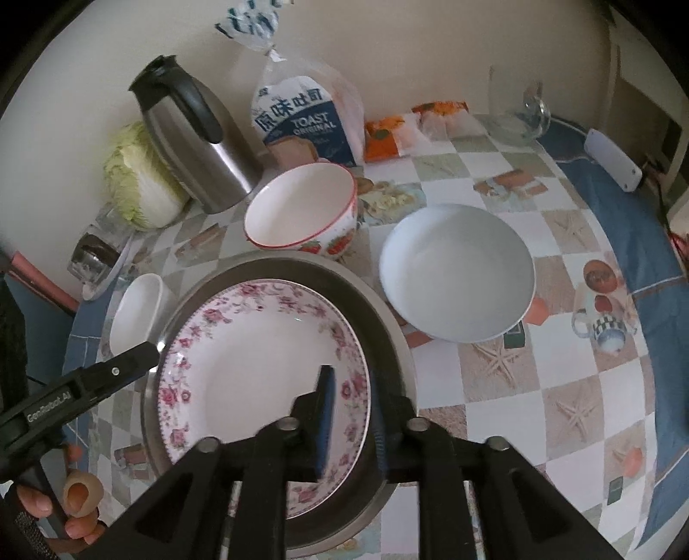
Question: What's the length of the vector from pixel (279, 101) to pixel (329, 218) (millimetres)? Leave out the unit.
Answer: 165

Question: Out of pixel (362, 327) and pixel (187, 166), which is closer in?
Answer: pixel (362, 327)

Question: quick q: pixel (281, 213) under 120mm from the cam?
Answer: no

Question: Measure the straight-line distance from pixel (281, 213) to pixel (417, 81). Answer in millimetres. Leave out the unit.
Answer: 334

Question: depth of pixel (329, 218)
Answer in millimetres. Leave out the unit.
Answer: 269

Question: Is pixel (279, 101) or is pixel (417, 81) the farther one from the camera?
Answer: pixel (417, 81)

